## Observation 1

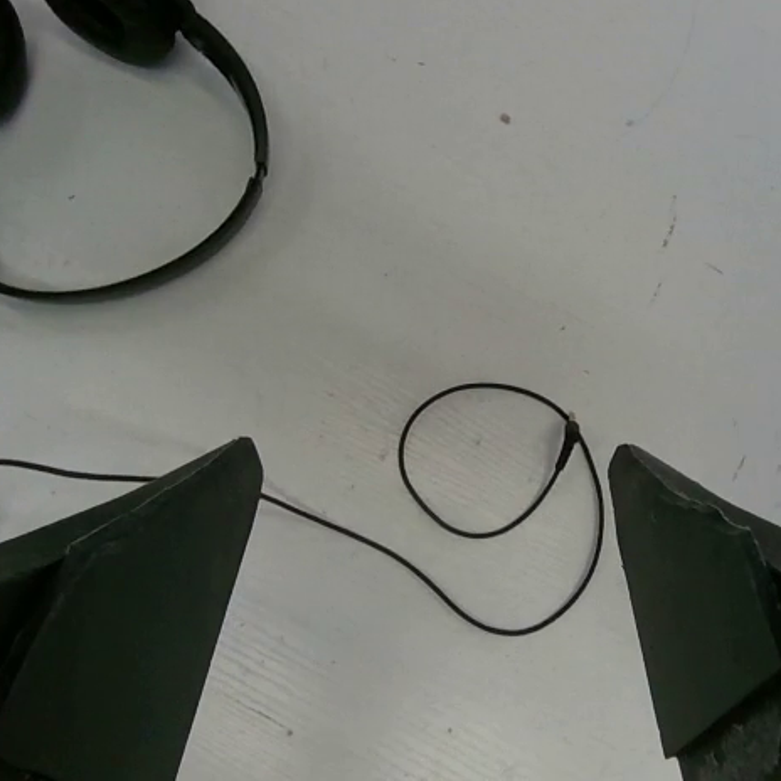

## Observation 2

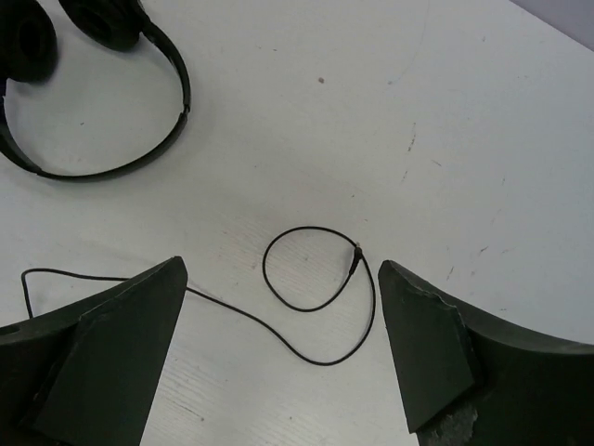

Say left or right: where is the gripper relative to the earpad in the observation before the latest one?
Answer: Right.
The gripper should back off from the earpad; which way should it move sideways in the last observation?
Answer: Right.
